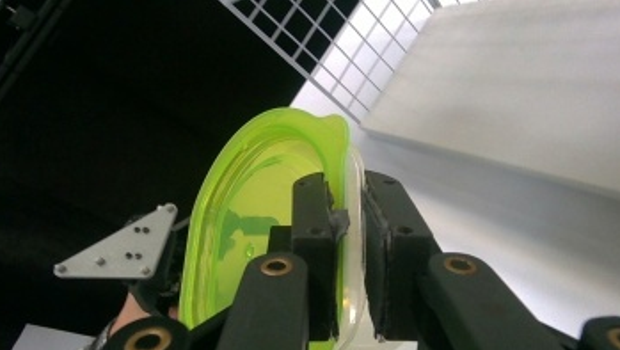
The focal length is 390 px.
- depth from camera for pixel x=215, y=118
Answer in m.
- Roughly 1.247 m.
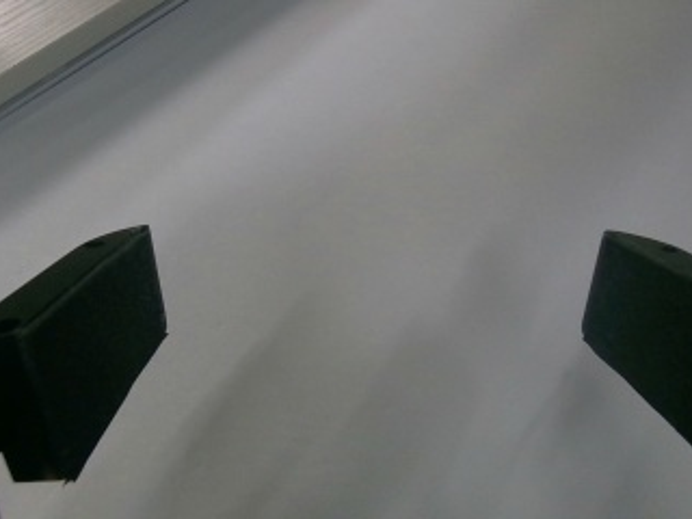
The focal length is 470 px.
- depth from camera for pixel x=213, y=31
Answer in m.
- Roughly 0.195 m.
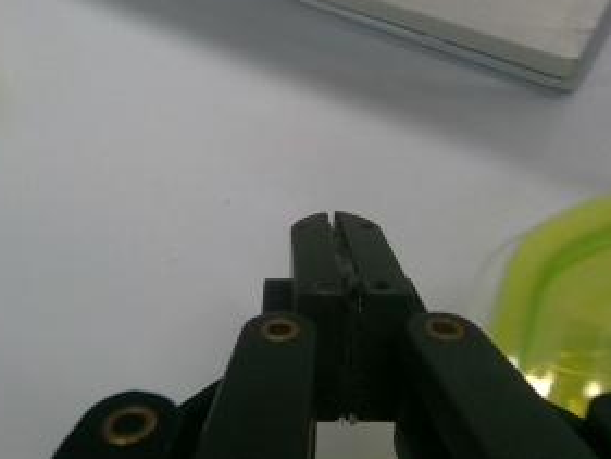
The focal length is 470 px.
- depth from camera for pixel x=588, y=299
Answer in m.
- Roughly 0.140 m.
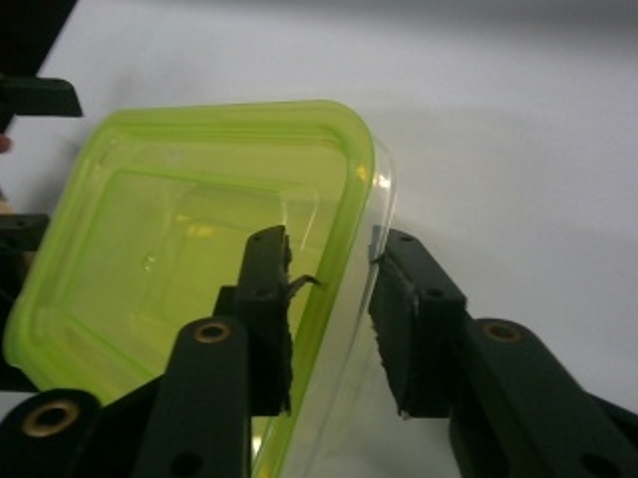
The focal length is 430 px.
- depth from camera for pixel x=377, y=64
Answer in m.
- Roughly 0.175 m.
